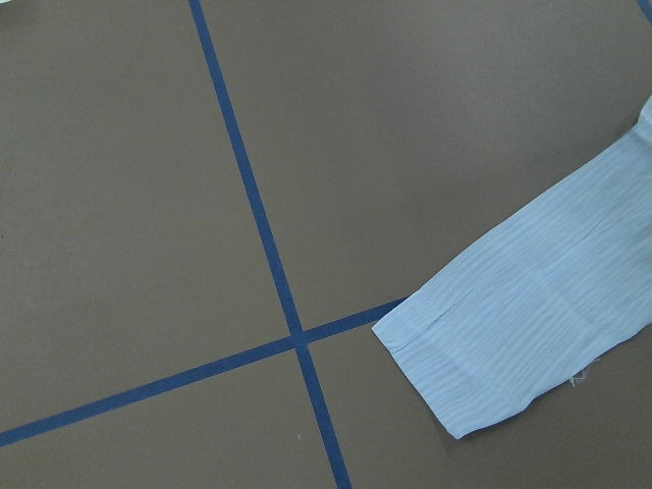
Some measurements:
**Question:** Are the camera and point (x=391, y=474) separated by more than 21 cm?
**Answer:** Yes

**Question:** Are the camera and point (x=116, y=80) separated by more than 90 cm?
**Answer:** No

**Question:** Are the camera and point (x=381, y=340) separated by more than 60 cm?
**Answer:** No

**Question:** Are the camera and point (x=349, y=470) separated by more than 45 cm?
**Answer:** No

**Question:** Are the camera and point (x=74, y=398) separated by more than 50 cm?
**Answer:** No

